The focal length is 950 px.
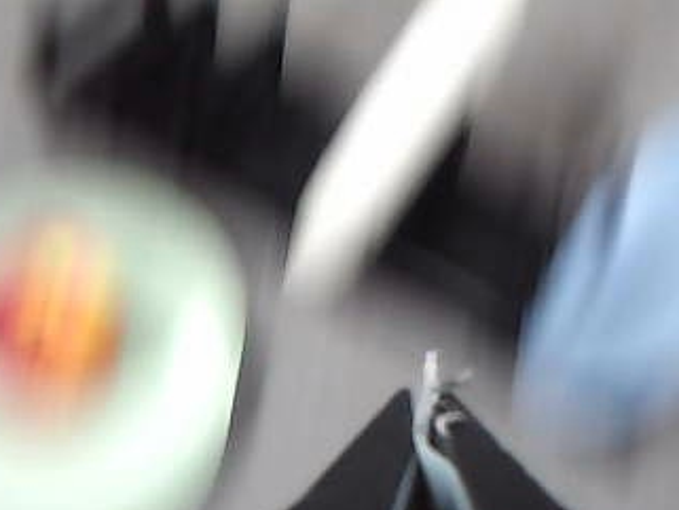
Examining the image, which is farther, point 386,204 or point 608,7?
point 608,7

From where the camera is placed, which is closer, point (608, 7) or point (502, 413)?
point (502, 413)

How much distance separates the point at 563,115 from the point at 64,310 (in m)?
0.348

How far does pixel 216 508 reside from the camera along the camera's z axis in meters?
0.489

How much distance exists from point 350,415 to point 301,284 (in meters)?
0.087

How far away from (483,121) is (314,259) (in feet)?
0.724

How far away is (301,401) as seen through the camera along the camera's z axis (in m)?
0.521

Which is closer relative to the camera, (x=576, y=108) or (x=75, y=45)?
(x=75, y=45)

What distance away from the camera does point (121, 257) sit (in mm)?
568

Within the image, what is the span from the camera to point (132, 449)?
50.4 centimetres

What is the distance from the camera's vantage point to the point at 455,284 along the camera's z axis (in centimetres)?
55.2

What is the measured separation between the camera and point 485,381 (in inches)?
20.71

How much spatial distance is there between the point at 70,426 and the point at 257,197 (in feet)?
0.559

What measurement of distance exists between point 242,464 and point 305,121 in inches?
9.04

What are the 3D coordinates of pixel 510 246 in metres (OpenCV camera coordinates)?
(0.103, -0.005, 0.568)

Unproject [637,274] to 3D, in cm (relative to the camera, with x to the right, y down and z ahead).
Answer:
(16.0, 1.0, 50.2)

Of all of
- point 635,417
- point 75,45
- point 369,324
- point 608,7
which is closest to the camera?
point 635,417

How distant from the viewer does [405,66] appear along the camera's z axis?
40.5 cm

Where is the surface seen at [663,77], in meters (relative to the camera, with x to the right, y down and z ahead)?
(0.227, -0.125, 0.652)

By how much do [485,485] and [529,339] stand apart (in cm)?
42.6

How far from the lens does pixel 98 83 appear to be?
1.859ft

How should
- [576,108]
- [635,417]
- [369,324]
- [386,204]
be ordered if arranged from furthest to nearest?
1. [576,108]
2. [369,324]
3. [635,417]
4. [386,204]

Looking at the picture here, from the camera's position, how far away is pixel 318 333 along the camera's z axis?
0.543 metres
